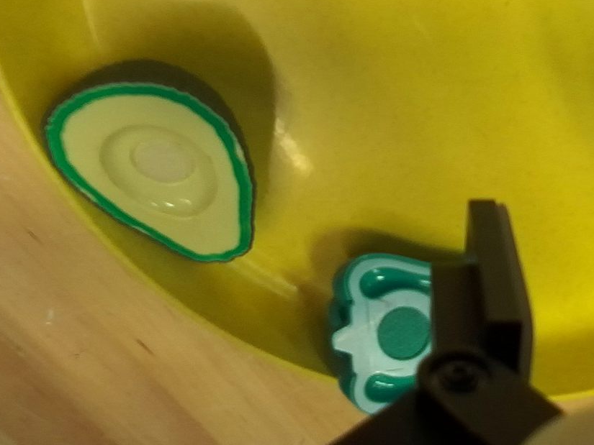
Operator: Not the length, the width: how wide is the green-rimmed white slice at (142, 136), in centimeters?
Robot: ~5.2 cm.
